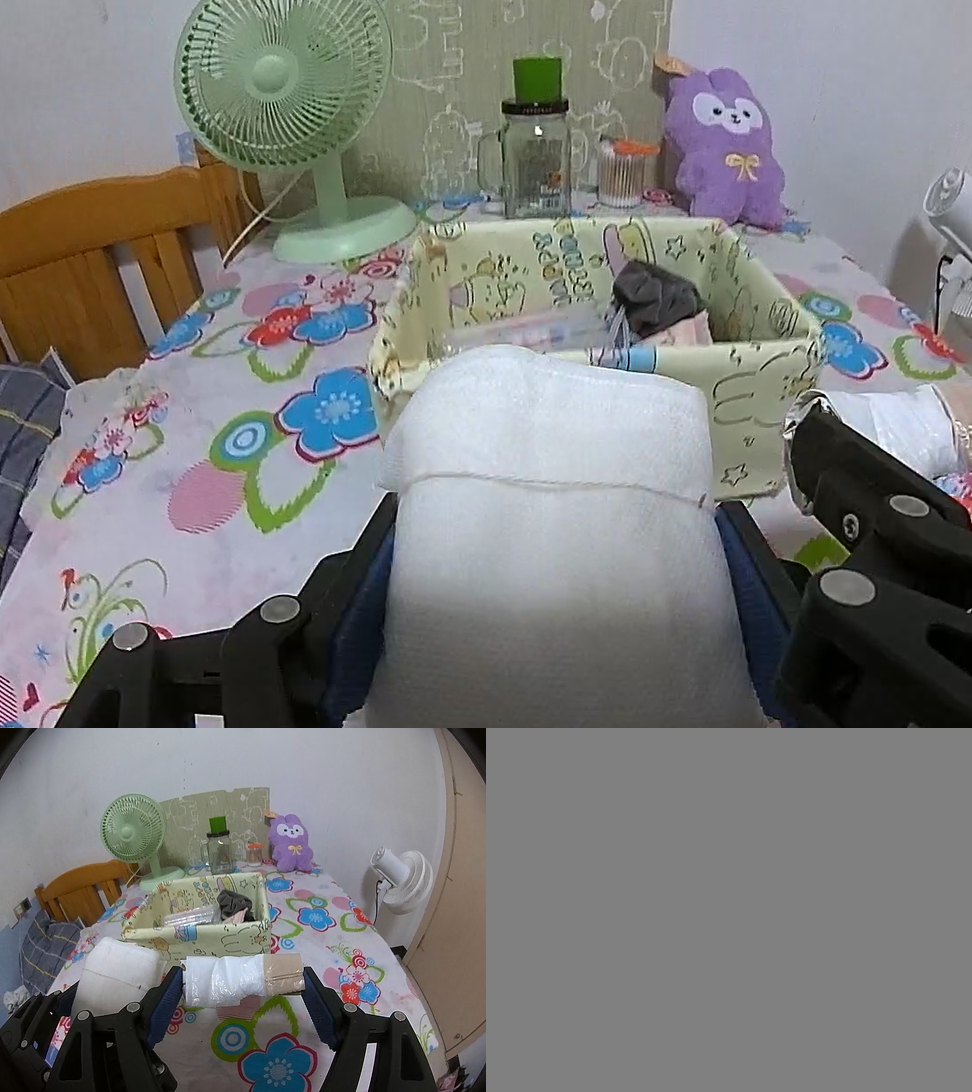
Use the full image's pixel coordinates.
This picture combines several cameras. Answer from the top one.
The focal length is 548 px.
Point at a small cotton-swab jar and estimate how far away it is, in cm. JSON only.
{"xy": [627, 172], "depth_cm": 62.2}
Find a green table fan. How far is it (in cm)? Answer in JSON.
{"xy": [288, 98], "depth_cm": 39.8}
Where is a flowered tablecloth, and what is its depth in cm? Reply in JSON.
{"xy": [227, 453], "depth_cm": 30.0}
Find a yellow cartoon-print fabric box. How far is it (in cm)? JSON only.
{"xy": [766, 388], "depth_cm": 22.2}
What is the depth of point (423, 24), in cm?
56.6
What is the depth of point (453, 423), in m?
0.11
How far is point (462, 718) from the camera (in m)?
0.07
